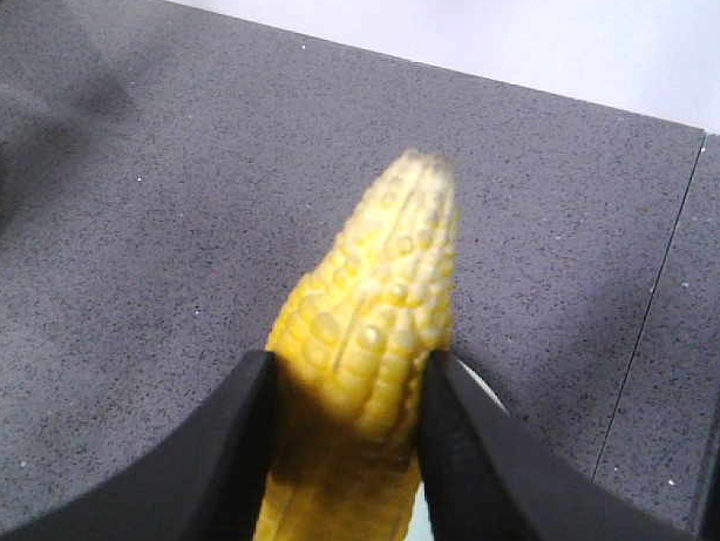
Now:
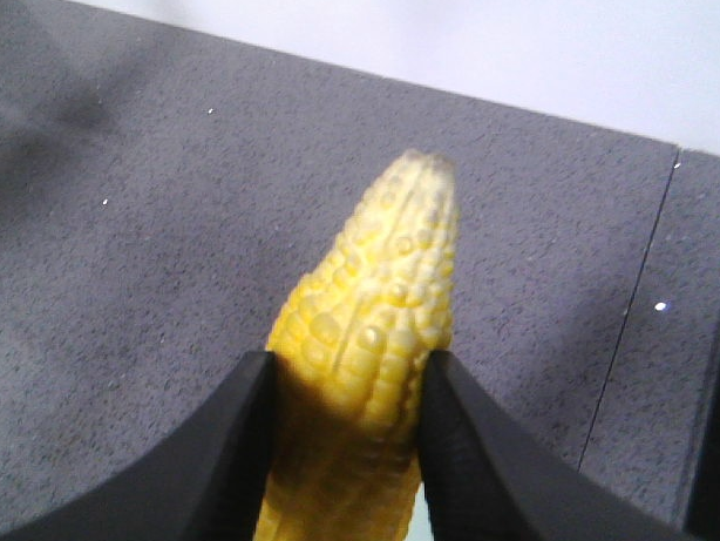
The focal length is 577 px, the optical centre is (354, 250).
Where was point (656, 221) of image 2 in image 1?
[682, 203]
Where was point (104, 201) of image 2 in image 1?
[138, 178]
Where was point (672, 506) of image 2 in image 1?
[698, 474]
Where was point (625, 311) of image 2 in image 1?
[651, 289]
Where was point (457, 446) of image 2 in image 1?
on the gripper
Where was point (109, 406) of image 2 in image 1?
[147, 373]
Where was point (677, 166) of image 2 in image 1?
[703, 150]
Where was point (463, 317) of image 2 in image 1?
[492, 293]
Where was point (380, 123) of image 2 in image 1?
[409, 106]
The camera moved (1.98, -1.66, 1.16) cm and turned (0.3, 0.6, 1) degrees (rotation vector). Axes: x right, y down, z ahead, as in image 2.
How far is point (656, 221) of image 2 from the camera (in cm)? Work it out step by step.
Match in image 1: (682, 203)
Lens distortion: small
Without the rotation = (682, 203) rotated by (-0.3, -0.6, -1) degrees = (673, 201)
Parallax in y = 201 - 221 = -20 px
Pixels from centre = 201 - 250 = -49 px
Depth = (focal length * move down - pixels from centre * move ahead) / parallax = (577 * (-1.66) - (-49) * 1.16) / (-20) = (-957.82 - (-56.84)) / (-20) = -900.98 / (-20) = 45.0 cm
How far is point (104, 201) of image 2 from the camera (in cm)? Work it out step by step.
Match in image 1: (138, 178)
Lens distortion: small
Without the rotation = (138, 178) rotated by (-0.3, -0.6, -1) degrees = (130, 185)
Parallax in x = 130 - 104 = 26 px
Pixels from centre = 130 - 354 = -224 px
Depth = (focal length * move right - pixels from centre * move ahead) / parallax = (577 * 1.98 - (-224) * 1.16) / 26 = (1142.46 - (-259.84)) / 26 = 1402.3 / 26 = 53.9 cm
